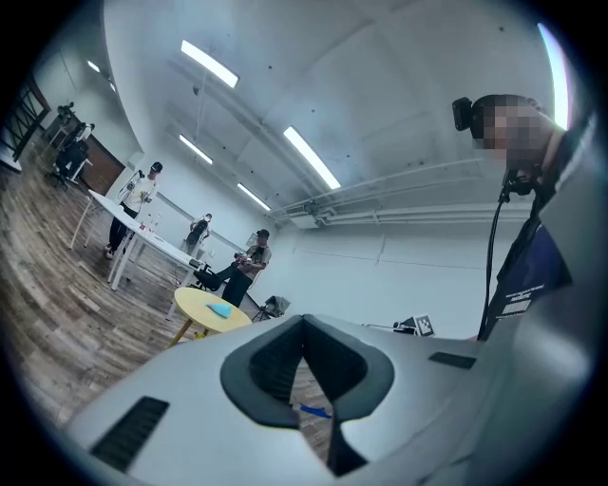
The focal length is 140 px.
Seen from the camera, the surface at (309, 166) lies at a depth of 3.3 metres.
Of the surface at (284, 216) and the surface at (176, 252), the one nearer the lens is the surface at (176, 252).
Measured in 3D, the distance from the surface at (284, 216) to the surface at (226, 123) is 3.5 metres.
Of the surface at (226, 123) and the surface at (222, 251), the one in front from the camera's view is the surface at (226, 123).
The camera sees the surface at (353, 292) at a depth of 2.7 metres.
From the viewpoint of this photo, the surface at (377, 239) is 2.9 metres away.
